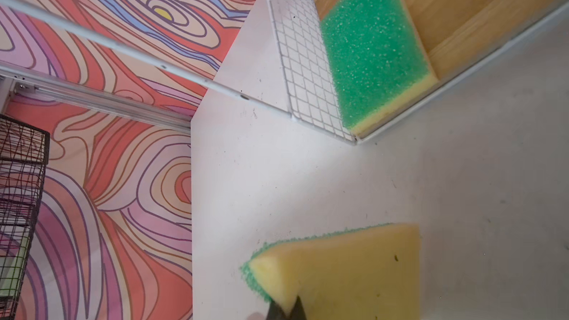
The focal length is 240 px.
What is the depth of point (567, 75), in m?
0.12
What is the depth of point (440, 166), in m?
0.17
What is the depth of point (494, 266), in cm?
13.7
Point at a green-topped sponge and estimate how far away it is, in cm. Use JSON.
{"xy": [382, 72], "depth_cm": 17.3}
